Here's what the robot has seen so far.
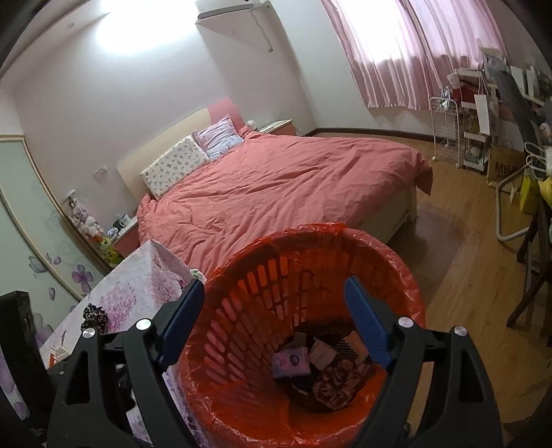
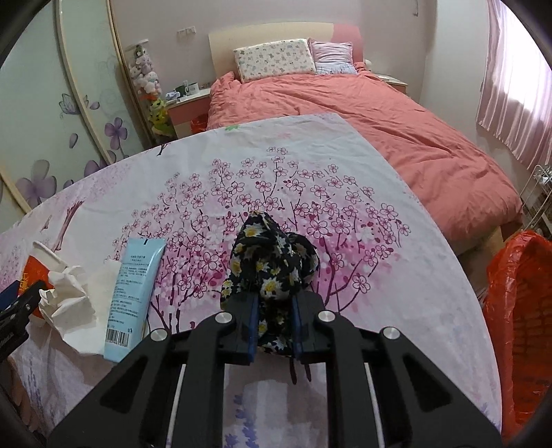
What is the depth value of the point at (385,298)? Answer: 11.1 cm
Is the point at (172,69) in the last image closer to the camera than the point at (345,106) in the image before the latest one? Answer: Yes
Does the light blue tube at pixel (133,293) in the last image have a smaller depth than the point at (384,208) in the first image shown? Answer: Yes
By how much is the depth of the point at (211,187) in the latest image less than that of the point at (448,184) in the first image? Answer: 88.3 cm
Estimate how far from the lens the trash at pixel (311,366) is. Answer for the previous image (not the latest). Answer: 30.4 cm
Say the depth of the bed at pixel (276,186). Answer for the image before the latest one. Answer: 96.2 cm
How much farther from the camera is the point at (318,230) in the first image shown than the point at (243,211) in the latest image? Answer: 8.3 cm
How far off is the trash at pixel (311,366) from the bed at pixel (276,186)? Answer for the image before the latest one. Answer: 78.1 cm
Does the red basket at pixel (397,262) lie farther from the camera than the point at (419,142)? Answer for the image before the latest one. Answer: No
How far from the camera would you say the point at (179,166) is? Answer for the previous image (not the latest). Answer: 178.3 cm
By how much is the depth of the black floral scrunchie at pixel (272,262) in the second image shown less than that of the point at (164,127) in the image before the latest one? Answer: 169.5 cm
